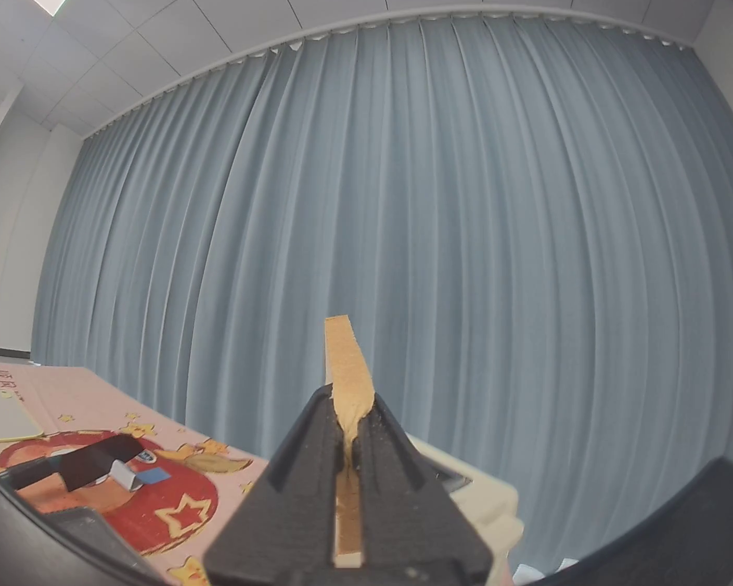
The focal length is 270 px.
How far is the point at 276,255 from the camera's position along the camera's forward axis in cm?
112.9

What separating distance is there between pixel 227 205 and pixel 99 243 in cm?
142.8

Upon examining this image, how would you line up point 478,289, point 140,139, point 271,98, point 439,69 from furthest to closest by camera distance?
point 140,139 > point 271,98 > point 439,69 > point 478,289

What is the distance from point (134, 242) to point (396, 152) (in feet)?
5.52

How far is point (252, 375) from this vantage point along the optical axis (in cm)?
108.1

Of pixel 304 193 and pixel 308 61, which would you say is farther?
pixel 308 61

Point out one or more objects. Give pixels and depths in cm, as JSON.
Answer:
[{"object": "bread", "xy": [348, 379], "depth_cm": 9.3}]

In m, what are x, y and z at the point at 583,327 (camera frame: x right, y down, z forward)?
(0.765, 0.147, 0.820)

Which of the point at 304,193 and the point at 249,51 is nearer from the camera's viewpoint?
the point at 304,193

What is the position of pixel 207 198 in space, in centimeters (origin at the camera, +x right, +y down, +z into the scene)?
(-84.6, -48.5, 123.6)

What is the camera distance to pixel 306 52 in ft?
4.24

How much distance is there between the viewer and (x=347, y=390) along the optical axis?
87mm

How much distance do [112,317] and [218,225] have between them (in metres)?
1.05

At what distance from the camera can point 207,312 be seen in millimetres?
1109

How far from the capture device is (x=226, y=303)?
1141 millimetres

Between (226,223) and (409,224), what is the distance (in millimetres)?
851

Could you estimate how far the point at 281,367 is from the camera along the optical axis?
1022 millimetres

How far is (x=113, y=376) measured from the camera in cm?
127.8
